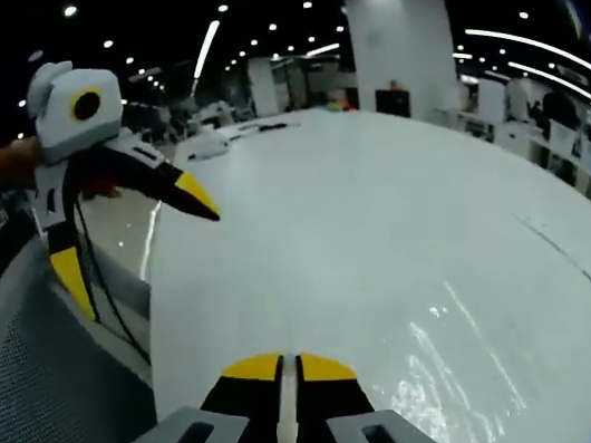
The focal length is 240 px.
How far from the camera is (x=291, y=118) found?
1362 millimetres

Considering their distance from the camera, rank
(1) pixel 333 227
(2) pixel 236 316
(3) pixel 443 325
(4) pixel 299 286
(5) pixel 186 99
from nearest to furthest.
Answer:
1. (3) pixel 443 325
2. (2) pixel 236 316
3. (4) pixel 299 286
4. (1) pixel 333 227
5. (5) pixel 186 99

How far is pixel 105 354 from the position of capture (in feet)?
0.51

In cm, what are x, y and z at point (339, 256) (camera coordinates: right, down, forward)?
(5.2, 4.1, 27.6)

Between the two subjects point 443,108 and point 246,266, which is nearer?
point 246,266

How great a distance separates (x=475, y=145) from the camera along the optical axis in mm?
681

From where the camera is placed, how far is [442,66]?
1954mm

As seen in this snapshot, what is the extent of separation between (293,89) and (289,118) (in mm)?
4215

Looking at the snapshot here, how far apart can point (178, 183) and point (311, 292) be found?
16.4 centimetres

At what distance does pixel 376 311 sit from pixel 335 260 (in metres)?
0.09

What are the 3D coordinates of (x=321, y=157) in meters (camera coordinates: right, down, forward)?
(0.069, -0.167, 0.601)

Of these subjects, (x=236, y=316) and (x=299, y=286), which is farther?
(x=299, y=286)

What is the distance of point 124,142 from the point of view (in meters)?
0.16

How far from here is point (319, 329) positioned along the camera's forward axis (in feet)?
0.64

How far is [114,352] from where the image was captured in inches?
6.53

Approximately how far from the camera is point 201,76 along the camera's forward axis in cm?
411.1

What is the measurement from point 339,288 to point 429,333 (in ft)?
0.34

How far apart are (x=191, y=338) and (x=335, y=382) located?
17.8 cm

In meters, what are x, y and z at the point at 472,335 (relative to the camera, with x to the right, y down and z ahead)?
(0.166, 0.101, 0.155)

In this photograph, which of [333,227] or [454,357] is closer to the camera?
[454,357]

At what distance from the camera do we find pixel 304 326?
200 mm

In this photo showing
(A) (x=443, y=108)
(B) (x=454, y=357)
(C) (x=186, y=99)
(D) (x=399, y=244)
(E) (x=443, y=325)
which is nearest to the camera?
(B) (x=454, y=357)

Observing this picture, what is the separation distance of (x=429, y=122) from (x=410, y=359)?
2842 millimetres
